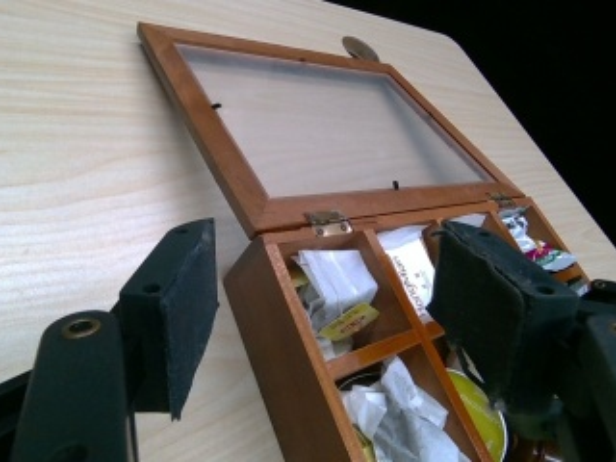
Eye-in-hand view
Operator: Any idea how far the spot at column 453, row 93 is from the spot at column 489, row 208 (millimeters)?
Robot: 274
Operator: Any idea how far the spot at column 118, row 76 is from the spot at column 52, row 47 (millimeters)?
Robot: 40
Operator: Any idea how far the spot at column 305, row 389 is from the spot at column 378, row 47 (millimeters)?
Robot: 428
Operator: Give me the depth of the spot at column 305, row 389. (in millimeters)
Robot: 172
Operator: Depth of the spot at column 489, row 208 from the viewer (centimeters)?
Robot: 30.1
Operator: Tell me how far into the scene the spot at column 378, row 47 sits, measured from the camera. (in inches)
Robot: 19.1
